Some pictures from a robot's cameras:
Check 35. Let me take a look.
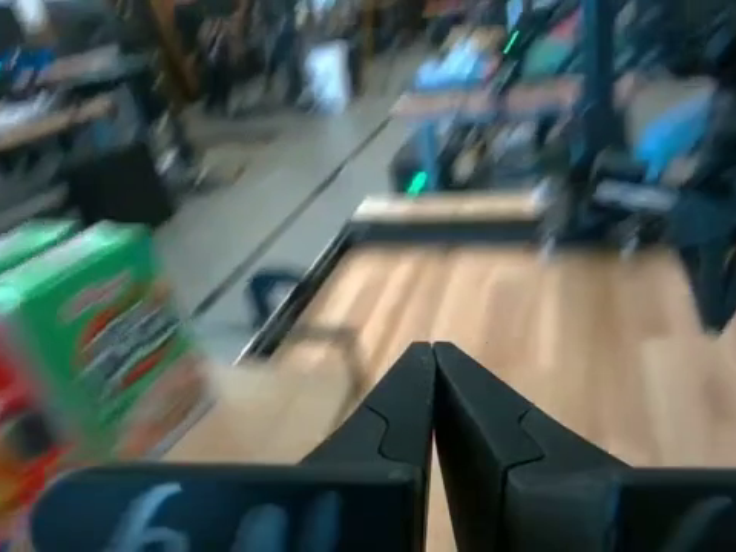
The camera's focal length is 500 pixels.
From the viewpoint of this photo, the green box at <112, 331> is 26 centimeters away.
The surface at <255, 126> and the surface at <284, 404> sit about 601 centimeters from each other.
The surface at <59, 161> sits 378 centimeters from the camera.
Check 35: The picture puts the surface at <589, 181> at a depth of 63 centimeters.
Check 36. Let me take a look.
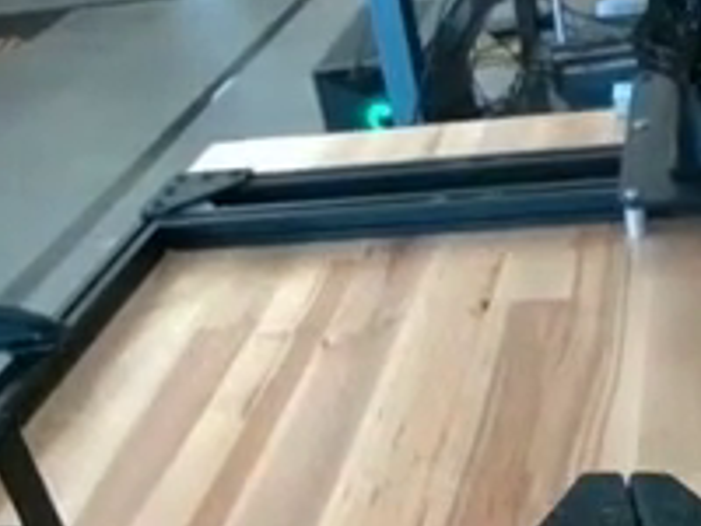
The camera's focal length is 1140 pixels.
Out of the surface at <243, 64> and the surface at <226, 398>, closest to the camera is the surface at <226, 398>.
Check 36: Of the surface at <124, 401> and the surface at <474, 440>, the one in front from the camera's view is the surface at <474, 440>.
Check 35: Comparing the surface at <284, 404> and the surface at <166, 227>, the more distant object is the surface at <166, 227>.
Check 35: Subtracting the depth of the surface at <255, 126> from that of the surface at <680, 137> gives -411 centimeters.
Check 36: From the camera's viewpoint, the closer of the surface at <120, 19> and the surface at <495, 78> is the surface at <495, 78>.
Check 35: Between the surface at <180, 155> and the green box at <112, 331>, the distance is 498 centimeters.
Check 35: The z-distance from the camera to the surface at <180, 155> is 480 centimeters.
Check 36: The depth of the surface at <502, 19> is 283 centimeters.
